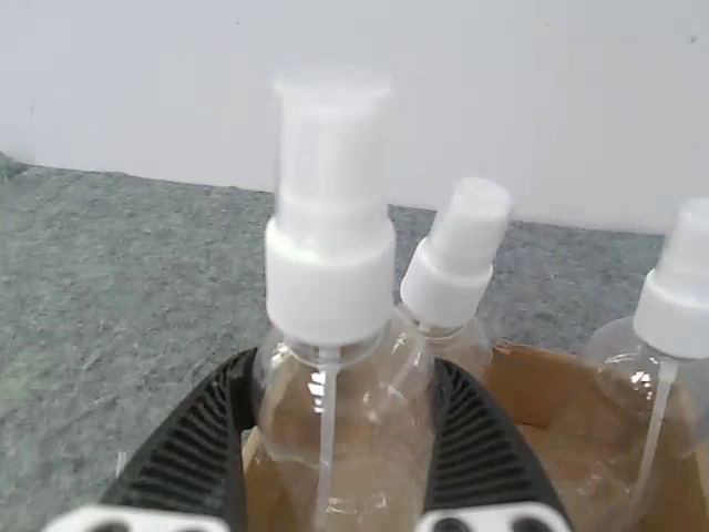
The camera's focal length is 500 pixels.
The surface at (524, 120) is it farther from camera than the capped bottle at (329, 333)? Format: JSON
=> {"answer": true}
If you stretched a string from the bottles at (332, 444) straight to the capped bottle at (329, 333), how long would it be in cm? Round it. Format: JSON
=> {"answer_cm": 3}
The bottles at (332, 444) is how far from the camera in cm? Round it. Format: JSON
=> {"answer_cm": 10}
Estimate the distance that separates the surface at (663, 282) and the surface at (480, 308). I need it in cm. Round it. Format: JSON
=> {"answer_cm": 18}
Which is nearer to the camera, would you say: the surface at (663, 282) or the surface at (480, 308)? Format: JSON
=> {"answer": "surface at (663, 282)"}
What's the as-the-crow-flies distance from the surface at (685, 467) to the surface at (524, 120) in cm? Round it. Format: JSON
=> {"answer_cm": 23}
From the camera, how far is the surface at (172, 99) in cm? Round it. Format: JSON
=> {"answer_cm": 38}
